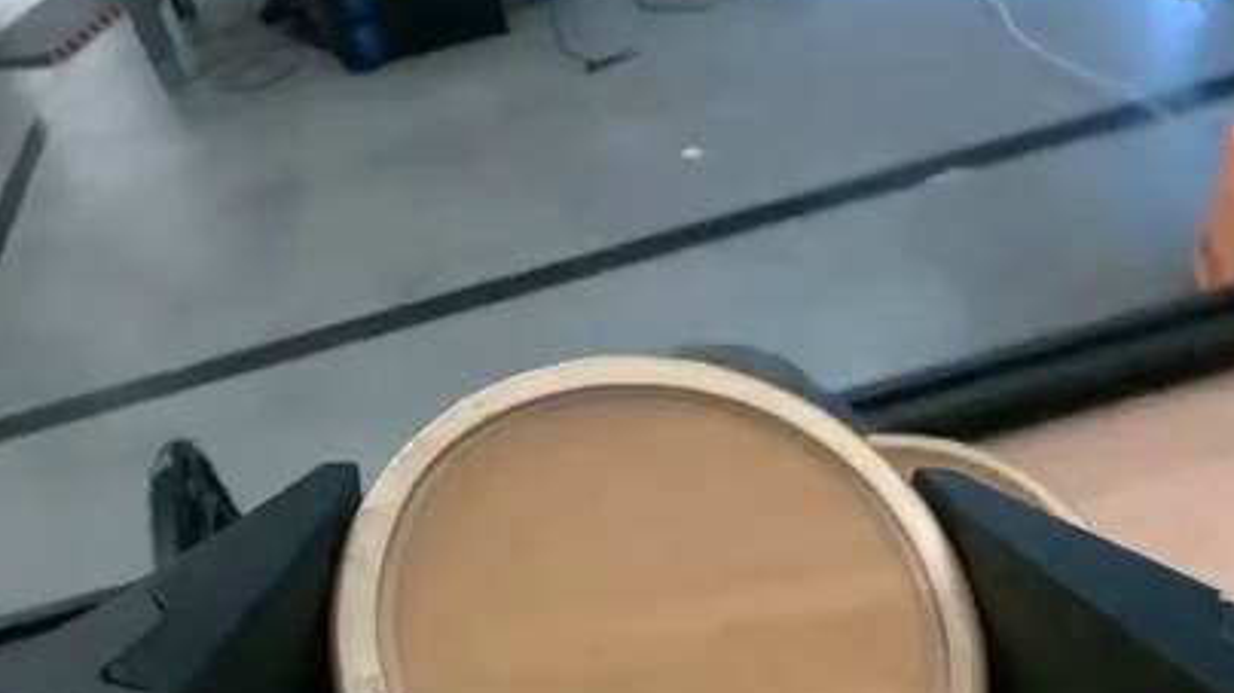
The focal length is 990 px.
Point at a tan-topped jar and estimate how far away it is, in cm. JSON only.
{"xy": [661, 615], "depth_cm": 9.4}
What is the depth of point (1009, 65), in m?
2.201
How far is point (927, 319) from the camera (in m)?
1.661
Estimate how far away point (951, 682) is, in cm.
8.7
